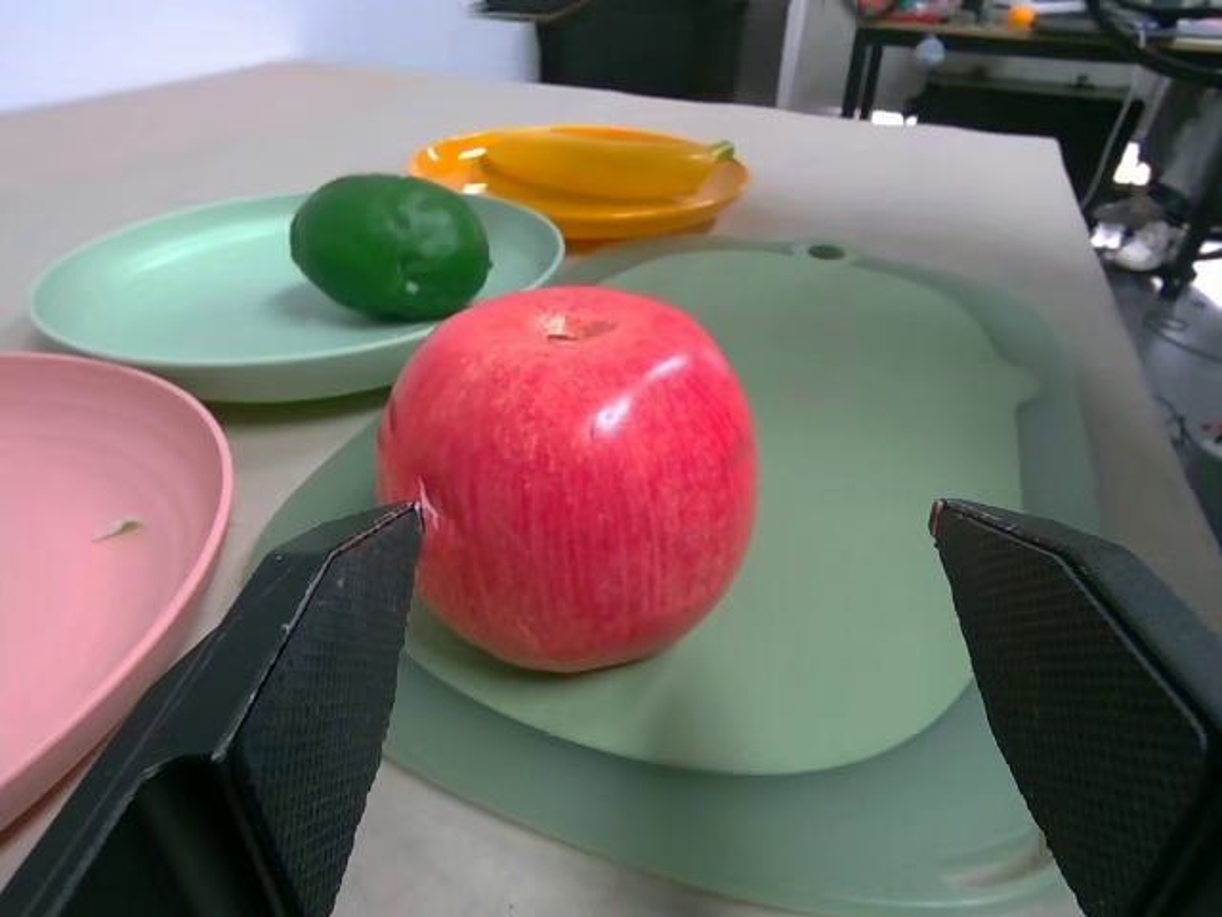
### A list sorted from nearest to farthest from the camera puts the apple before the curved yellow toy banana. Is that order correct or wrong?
correct

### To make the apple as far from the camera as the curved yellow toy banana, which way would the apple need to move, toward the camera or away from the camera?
away from the camera

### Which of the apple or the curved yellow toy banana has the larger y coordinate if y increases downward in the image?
the apple

